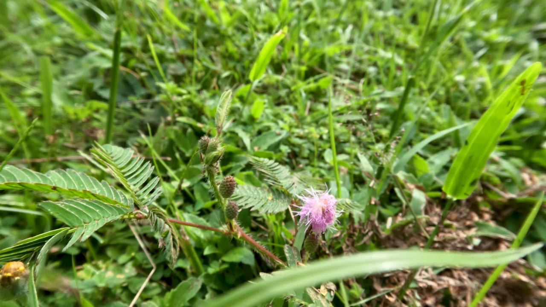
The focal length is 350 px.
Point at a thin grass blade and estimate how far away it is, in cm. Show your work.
Pixel: (46, 94)
Edge pixels: (45, 56), (48, 135)
Span in pixels = √((48 - 45)² + (135 - 56)²) = 79 px
Real span ≈ 4.8 cm
Distance = focal length · real span / span in pixels = 350 · 4.8 / 79 = 21.3 cm
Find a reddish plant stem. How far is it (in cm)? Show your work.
Pixel: (236, 233)
Edge pixels: (168, 218), (285, 263)
Span in pixels = √((285 - 168)² + (263 - 218)²) = 125 px
Real span ≈ 5.0 cm
Distance = focal length · real span / span in pixels = 350 · 5.0 / 125 = 14.0 cm
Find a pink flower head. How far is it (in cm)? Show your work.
Pixel: (318, 210)
Edge pixels: (312, 188), (324, 231)
Span in pixels = √((324 - 312)² + (231 - 188)²) = 45 px
Real span ≈ 1.8 cm
Distance = focal length · real span / span in pixels = 350 · 1.8 / 45 = 14.0 cm
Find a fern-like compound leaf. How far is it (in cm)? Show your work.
Pixel: (84, 215)
Edge pixels: (38, 206), (131, 211)
Span in pixels = √((131 - 38)² + (211 - 206)²) = 93 px
Real span ≈ 3.2 cm
Distance = focal length · real span / span in pixels = 350 · 3.2 / 93 = 12.0 cm
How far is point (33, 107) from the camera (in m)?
0.246
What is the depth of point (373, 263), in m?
0.080
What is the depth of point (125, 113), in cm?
24.6
